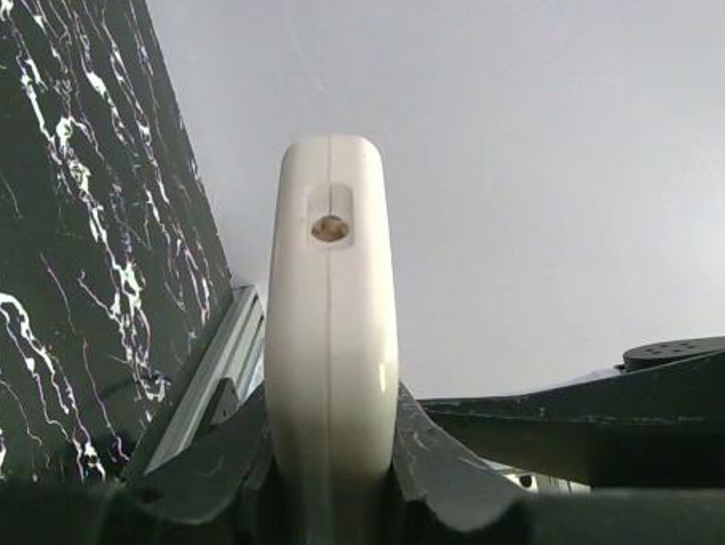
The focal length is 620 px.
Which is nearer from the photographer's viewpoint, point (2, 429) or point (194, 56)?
point (2, 429)

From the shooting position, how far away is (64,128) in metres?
0.410

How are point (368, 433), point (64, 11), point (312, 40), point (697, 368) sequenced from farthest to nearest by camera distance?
1. point (312, 40)
2. point (64, 11)
3. point (697, 368)
4. point (368, 433)

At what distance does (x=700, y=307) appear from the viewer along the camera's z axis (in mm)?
808

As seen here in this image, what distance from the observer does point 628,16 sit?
68.4 cm

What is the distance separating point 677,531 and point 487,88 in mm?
725

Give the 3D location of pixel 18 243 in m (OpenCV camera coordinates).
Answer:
(-0.189, -0.016, 0.335)

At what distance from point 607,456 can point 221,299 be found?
0.551m

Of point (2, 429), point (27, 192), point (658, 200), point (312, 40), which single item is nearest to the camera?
point (2, 429)

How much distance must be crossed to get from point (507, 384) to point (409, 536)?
82.1cm

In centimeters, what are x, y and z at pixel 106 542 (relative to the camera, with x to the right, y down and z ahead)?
(-1.5, 1.6, 3.6)

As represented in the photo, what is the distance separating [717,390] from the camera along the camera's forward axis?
0.482 feet

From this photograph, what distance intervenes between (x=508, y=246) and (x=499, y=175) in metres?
0.091

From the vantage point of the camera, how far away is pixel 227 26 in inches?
27.01

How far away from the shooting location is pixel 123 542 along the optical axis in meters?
0.039

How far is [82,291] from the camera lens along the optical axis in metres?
0.390

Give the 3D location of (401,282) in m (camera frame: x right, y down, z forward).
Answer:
(0.049, 0.013, 0.796)

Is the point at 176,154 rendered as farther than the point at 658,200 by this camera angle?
No

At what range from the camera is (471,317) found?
2.672ft

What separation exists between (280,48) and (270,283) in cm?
66.7

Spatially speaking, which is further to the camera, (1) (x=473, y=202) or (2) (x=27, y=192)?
(1) (x=473, y=202)

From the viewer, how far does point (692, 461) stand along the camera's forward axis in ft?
0.514

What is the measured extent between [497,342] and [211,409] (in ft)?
1.373
